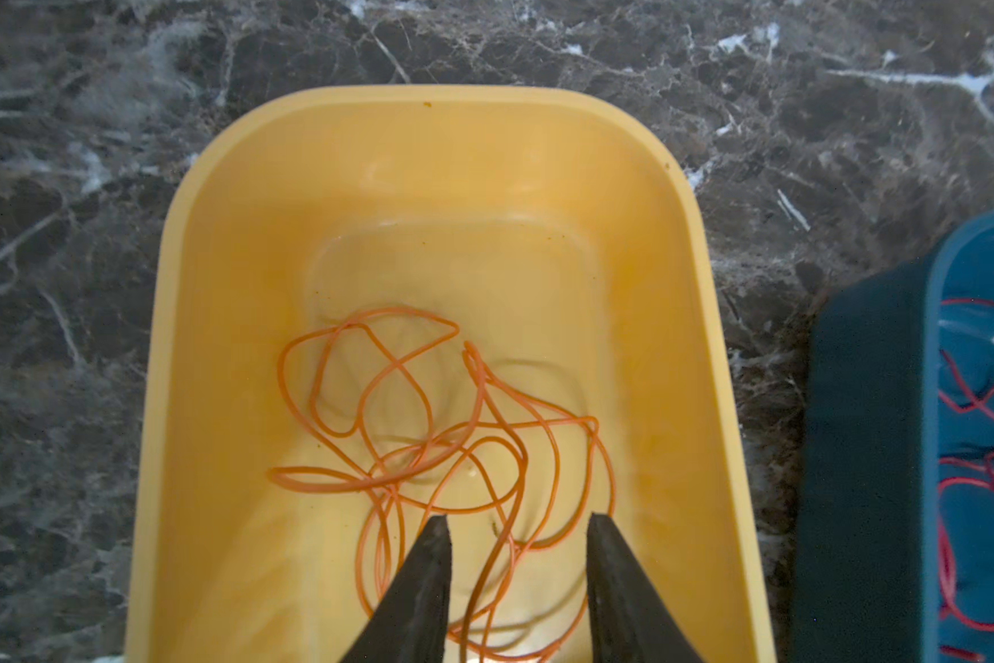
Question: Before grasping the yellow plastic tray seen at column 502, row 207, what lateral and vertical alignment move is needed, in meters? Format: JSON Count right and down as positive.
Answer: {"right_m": -0.005, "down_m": -0.052}

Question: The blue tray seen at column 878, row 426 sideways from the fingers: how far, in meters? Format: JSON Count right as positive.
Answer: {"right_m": 0.132}

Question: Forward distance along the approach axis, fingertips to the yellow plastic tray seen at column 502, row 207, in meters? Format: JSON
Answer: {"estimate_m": 0.118}

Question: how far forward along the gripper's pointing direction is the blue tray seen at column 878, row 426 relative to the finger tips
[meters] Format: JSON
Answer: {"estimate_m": 0.045}

